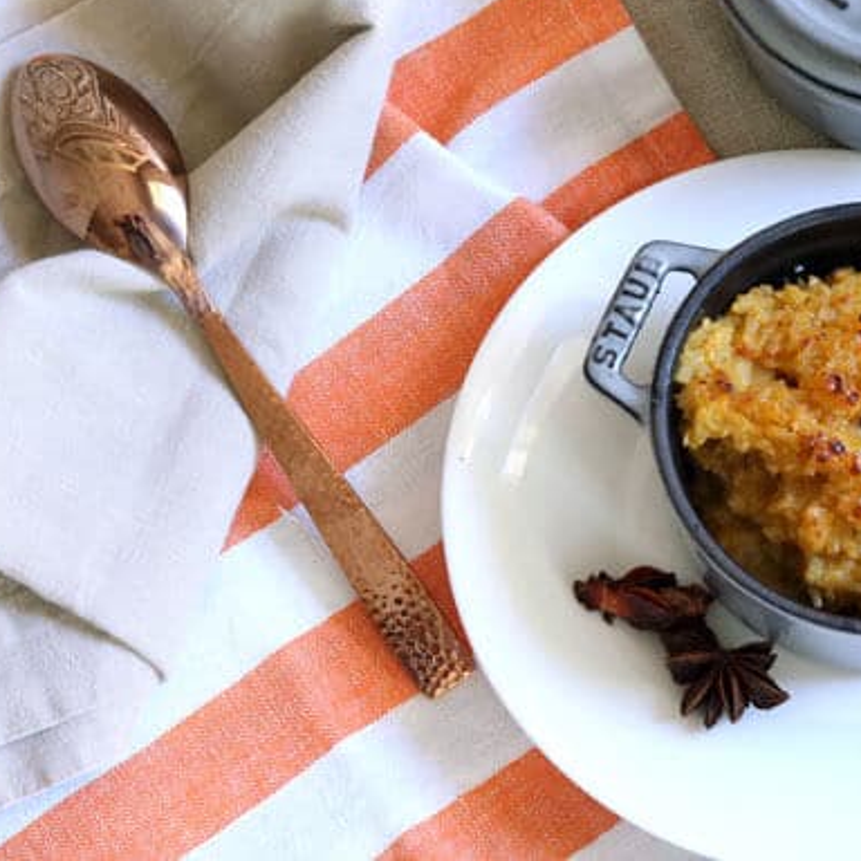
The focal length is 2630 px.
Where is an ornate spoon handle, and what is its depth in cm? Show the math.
Location: (344, 521)
Edge pixels: (191, 301), (451, 687)
Size in pixels = sqrt((451 - 191)^2 + (687 - 301)^2) = 465 px
Actual size: about 11.3 cm
Distance from the camera = focal length * actual size / size in pixels = 2630 * 11.3 / 465 = 63.9 cm
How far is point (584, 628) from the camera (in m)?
0.62
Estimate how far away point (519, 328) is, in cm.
64.2
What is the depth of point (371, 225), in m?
0.67
